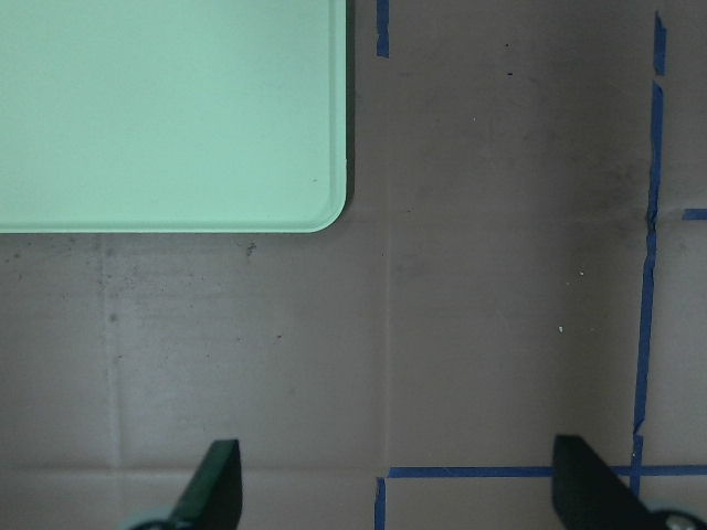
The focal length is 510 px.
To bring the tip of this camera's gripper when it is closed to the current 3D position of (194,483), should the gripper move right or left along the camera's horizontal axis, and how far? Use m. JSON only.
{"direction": "left", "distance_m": 0.050}

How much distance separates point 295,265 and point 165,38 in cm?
21.7

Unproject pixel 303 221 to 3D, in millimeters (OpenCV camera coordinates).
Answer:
(-44, -39, 441)

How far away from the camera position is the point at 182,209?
0.440 meters

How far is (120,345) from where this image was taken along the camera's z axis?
45.4cm

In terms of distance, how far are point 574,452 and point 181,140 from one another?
1.296 feet

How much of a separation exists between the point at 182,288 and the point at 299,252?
0.353 feet

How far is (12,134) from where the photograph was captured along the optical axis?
431 mm

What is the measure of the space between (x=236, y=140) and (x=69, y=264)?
0.599 ft

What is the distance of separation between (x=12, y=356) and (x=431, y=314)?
0.374 meters

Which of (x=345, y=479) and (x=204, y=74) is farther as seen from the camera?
(x=345, y=479)

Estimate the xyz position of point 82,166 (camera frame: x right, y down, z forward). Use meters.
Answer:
(-0.232, -0.086, 0.435)

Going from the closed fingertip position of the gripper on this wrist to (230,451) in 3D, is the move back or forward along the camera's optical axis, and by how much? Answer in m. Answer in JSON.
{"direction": "back", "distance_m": 0.023}

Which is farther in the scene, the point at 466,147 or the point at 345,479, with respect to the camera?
the point at 345,479

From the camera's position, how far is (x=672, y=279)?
0.447 m

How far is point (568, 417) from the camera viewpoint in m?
0.462

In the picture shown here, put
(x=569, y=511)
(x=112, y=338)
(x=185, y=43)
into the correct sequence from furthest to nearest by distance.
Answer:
1. (x=112, y=338)
2. (x=185, y=43)
3. (x=569, y=511)

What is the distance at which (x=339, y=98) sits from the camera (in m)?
0.430

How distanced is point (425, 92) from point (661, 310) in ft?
0.922

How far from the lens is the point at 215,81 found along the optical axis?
428mm

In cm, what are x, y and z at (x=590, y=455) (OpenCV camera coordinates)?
(6.0, 4.8, 13.0)

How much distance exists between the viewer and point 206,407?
460 mm

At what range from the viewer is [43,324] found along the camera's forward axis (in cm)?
45.1

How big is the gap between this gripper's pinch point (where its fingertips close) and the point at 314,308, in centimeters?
29.5

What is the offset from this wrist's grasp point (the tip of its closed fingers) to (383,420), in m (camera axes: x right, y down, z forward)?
(0.014, 0.081, 0.302)

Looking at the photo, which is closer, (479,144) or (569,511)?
(569,511)

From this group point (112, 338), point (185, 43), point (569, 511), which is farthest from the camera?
point (112, 338)
